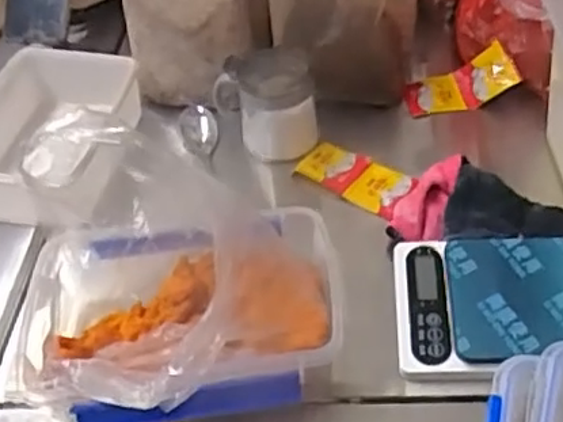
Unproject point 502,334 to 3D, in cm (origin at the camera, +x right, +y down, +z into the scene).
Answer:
(19.1, 10.6, 65.7)

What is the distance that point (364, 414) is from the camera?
0.67 meters

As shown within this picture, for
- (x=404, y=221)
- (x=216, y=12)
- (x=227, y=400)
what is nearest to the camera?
(x=227, y=400)

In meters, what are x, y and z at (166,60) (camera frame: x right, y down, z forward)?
(-0.132, -0.175, 0.910)

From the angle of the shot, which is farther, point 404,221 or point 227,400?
point 404,221

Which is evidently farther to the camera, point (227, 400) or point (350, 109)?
point (350, 109)

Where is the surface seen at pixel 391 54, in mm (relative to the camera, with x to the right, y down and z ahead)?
(128, -181, 885)

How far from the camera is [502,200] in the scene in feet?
2.54

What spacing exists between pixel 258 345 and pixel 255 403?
0.05m

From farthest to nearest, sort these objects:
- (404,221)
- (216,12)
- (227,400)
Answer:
1. (216,12)
2. (404,221)
3. (227,400)

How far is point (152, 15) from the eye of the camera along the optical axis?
0.91 meters

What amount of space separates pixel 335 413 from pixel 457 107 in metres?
0.44

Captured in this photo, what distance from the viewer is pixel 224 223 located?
72.4cm

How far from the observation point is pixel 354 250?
0.81 m

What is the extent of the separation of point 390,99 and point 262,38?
0.19 metres

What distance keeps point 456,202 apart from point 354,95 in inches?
8.93

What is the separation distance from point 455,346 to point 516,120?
0.37 m

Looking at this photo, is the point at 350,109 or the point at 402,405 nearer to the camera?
the point at 402,405

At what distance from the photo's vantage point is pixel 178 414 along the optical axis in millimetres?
623

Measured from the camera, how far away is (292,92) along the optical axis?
2.789 feet

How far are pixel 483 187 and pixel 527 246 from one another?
9.9cm

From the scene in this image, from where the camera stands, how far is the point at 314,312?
2.129 feet

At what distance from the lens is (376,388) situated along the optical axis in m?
0.67
